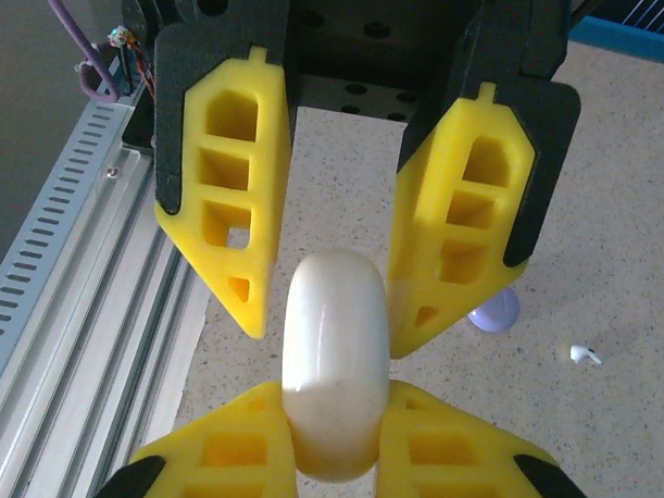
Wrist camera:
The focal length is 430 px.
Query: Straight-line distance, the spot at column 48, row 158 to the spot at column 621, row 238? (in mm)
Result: Close to 587 millimetres.
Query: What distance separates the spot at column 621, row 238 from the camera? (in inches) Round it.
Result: I'd estimate 18 inches.
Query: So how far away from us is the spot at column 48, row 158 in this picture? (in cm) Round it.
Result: The depth is 39 centimetres.
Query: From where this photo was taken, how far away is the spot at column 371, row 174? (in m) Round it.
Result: It's 0.44 metres away.
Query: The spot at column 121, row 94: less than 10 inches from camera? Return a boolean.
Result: false
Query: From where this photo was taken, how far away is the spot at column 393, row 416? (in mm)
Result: Its depth is about 75 millimetres.
